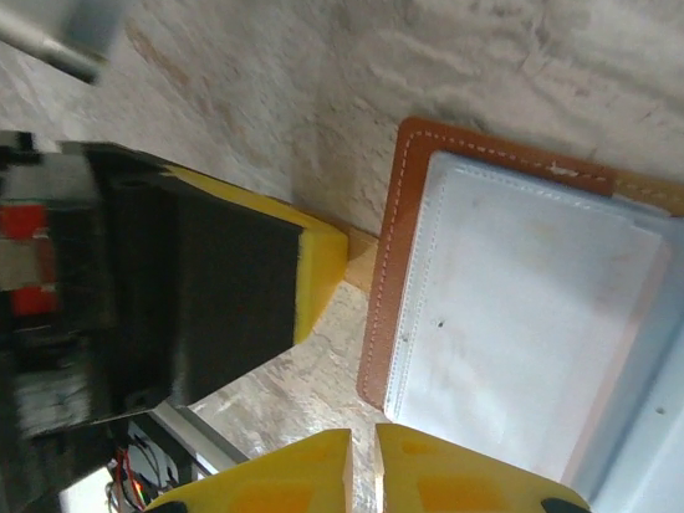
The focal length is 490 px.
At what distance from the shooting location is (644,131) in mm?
104

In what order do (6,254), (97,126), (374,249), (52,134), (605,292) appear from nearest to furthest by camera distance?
(6,254) → (605,292) → (374,249) → (97,126) → (52,134)

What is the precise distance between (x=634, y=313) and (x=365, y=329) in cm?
9.4

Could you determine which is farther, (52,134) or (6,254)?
(52,134)

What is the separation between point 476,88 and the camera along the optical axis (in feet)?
0.41

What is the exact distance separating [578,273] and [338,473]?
2.84 inches

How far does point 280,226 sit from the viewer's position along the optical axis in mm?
128

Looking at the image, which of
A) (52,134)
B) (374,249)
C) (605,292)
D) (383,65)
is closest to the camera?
(605,292)

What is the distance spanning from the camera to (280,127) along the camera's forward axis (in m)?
0.18

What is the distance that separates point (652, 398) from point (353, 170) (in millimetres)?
105

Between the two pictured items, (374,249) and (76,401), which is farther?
(374,249)

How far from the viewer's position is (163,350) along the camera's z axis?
129 mm

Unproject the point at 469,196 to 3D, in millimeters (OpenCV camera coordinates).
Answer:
(33, -16, 126)

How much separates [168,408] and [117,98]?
7.70 inches

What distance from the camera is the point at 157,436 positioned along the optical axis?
0.33 meters

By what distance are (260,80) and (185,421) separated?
0.22 meters

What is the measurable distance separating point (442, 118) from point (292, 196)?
2.68 inches

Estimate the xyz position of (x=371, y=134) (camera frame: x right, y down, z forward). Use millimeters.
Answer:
(9, -38, 151)

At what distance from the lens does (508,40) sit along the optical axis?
0.12 meters

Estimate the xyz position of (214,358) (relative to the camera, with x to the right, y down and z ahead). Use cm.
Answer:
(-3.4, 2.7, 13.0)

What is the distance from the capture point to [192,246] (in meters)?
0.12

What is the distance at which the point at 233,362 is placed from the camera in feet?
0.44

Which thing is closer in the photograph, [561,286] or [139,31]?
[561,286]
